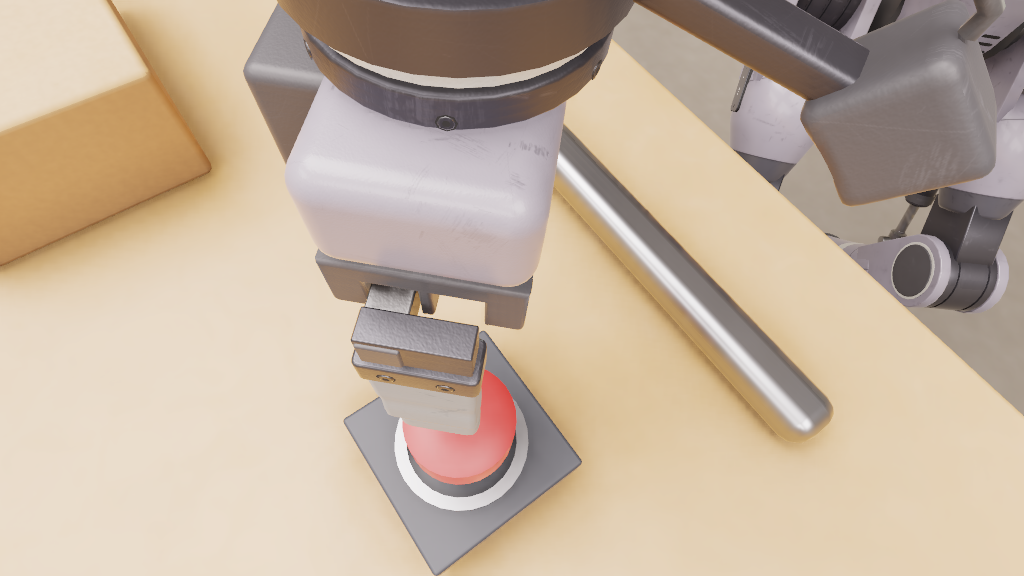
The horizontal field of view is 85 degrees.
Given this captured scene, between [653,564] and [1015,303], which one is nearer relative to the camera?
[653,564]

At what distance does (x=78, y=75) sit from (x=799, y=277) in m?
0.46

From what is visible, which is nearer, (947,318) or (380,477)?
(380,477)

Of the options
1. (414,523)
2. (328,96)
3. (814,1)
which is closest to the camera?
(328,96)

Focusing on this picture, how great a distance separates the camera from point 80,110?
306 mm

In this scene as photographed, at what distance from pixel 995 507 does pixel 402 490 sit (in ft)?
1.10

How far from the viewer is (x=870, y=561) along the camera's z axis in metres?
0.30

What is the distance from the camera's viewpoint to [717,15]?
9.2 centimetres

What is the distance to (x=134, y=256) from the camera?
0.36m

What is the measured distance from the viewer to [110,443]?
0.31 m

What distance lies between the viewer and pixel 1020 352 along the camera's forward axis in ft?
4.07

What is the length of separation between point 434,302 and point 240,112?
0.36 meters

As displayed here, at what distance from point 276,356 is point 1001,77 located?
2.951ft

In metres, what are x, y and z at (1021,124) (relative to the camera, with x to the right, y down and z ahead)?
(0.636, -0.204, 0.696)

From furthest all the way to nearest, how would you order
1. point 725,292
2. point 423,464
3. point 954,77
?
point 725,292, point 423,464, point 954,77

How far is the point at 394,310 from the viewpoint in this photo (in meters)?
0.13

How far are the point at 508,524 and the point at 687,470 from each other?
0.11m

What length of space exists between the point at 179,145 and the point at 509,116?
34.0cm

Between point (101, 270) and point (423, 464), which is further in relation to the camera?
point (101, 270)

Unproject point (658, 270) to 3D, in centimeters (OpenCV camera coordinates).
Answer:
(9.1, -1.1, 34.8)

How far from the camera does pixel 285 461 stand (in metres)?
0.31

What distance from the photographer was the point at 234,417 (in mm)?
318

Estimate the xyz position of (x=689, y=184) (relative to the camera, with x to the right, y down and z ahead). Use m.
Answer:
(0.131, -0.076, 0.412)
